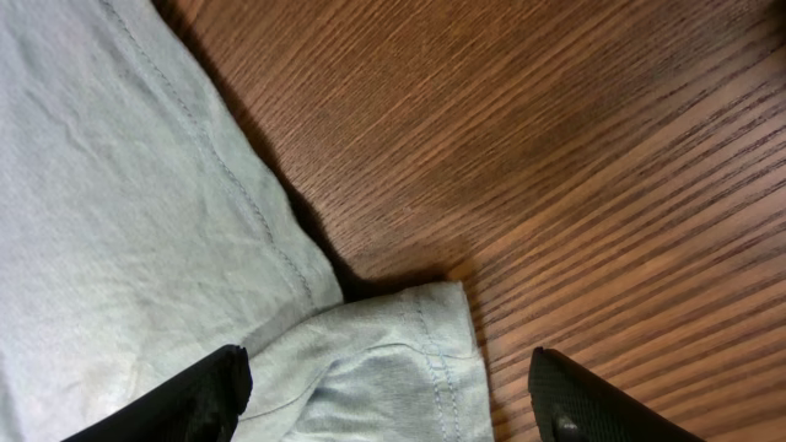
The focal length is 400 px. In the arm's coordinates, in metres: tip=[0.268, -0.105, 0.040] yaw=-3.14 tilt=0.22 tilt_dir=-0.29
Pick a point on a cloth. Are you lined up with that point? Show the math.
Cloth: pixel (162, 264)
Where the gripper would land: (421, 266)
Offset right in the image: about -0.113 m
Offset up in the image: about -0.014 m
Image right, in the arm's axes = (cos(yaw), sin(yaw)) = (cos(-3.14), sin(-3.14)) = (-1.000, -0.002)
Image up, in the arm's axes = (-sin(yaw), cos(yaw)) = (0.002, -1.000)
Move = offset right * image right + offset up * image up = -0.113 * (-1.000, -0.002) + (-0.014) * (0.002, -1.000) = (0.113, 0.014) m
Goal = tip + move = (0.268, -0.105) + (0.113, 0.014) = (0.381, -0.091) m
Distance to move = sqrt(0.113^2 + 0.014^2) = 0.114 m
Lined up (within 0.02 m)? 0.114 >= 0.02, so no
